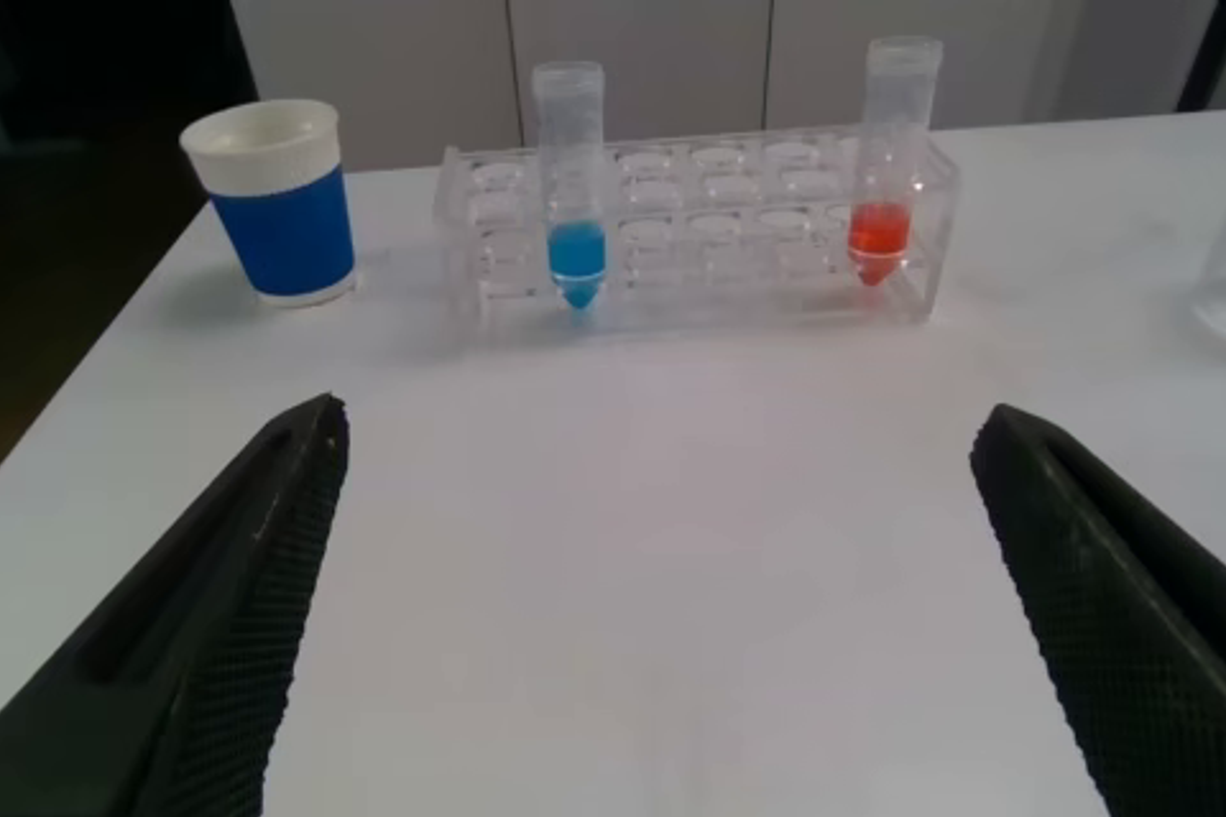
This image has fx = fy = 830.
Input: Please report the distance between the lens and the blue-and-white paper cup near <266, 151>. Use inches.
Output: around 15in
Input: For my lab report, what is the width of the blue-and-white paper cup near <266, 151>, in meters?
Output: around 0.06m
